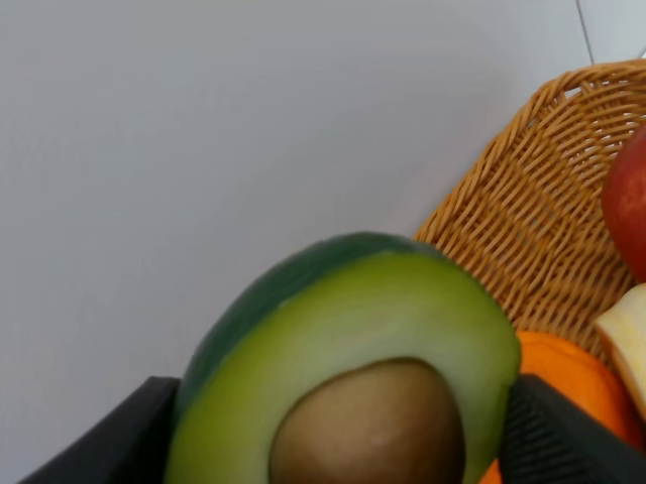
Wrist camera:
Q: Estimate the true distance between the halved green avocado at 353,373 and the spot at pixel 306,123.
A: 7.2in
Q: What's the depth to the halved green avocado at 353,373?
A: 3.5in
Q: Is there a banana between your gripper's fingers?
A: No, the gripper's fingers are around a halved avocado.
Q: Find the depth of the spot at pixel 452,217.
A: 11.2in
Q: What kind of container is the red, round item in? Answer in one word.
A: Basket
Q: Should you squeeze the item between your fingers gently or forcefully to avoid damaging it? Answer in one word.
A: Gently
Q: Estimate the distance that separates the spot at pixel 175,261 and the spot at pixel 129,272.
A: 0.7in
